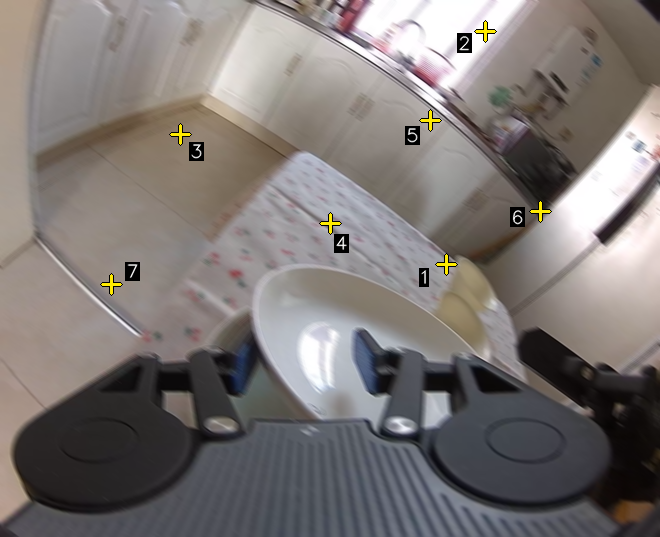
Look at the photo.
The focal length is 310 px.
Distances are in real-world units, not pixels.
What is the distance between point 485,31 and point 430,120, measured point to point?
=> 3.2 ft
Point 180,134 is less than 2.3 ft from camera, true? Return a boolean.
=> false
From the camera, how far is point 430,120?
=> 4.1 ft
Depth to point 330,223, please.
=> 1.2 ft
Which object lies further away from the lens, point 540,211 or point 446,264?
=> point 540,211
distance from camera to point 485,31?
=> 4.2 ft
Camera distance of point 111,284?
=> 2.2 ft
